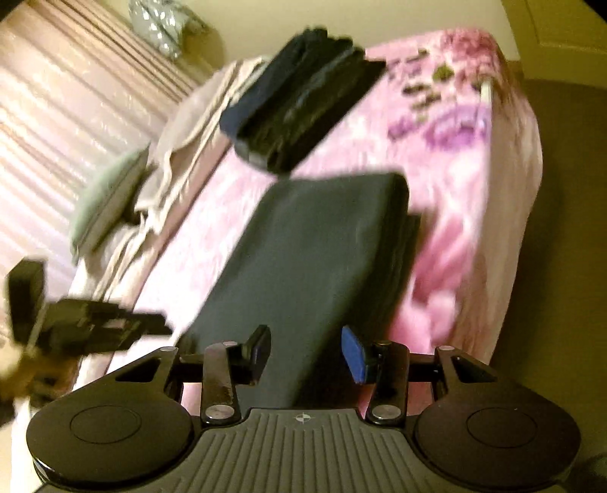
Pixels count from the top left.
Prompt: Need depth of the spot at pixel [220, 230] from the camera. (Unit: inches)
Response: approximately 22.9 inches

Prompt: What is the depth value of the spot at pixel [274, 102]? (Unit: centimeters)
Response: approximately 45.3 centimeters

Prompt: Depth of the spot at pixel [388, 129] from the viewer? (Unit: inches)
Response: approximately 15.5 inches

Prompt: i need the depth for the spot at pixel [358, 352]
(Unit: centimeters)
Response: approximately 10.0 centimeters

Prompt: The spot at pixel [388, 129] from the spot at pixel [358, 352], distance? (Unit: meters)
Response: approximately 0.398 meters

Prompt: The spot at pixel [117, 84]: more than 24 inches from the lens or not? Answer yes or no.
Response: yes

